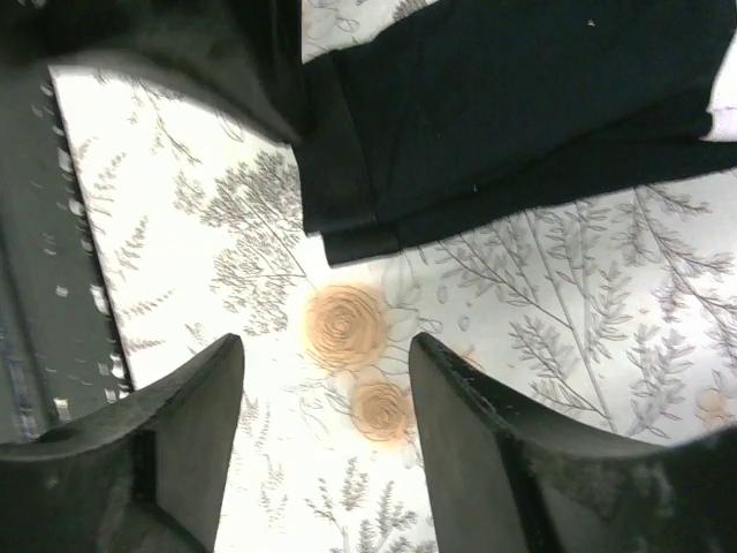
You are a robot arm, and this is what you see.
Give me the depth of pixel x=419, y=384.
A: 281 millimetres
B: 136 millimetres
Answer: B
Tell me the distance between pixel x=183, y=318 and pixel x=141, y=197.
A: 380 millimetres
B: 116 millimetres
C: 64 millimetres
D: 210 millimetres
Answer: C
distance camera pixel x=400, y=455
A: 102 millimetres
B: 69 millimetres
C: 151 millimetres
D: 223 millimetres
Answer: D
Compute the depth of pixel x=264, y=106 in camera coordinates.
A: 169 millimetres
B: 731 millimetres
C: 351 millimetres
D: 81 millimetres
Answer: A
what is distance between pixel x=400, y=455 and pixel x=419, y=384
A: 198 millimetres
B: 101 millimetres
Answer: B
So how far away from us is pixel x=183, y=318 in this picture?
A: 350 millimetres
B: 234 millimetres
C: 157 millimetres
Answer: B
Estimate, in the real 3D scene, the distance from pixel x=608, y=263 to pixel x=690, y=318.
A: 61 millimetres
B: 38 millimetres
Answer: B
